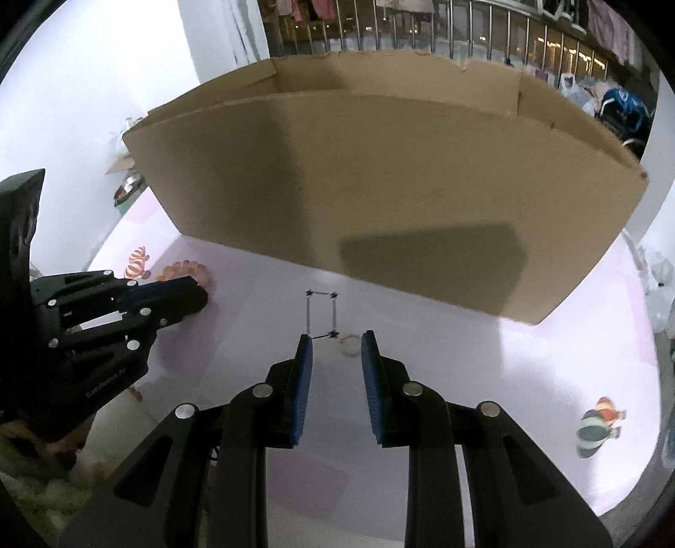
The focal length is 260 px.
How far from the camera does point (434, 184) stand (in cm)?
7.7

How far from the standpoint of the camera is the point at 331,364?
0.124 meters

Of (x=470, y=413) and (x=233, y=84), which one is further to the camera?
(x=233, y=84)

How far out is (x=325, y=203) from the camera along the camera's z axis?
0.105 meters

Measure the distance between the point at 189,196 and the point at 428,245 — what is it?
14.2cm

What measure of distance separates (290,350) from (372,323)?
4.5 centimetres

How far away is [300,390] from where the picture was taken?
75 millimetres

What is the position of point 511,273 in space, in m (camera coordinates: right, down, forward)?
(0.077, -0.002, 0.094)

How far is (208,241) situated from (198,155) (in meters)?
0.094

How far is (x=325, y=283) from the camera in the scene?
0.151 m

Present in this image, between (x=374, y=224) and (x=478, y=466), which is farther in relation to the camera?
(x=374, y=224)

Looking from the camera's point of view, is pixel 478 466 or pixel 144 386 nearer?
pixel 478 466

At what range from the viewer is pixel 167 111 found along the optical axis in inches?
5.50

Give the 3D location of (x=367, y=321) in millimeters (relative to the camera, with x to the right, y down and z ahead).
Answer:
(17, 22, 134)

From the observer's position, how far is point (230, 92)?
188 millimetres

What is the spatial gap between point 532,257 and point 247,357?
145 mm

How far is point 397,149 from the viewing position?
0.071 meters

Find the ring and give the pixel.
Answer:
(349,342)
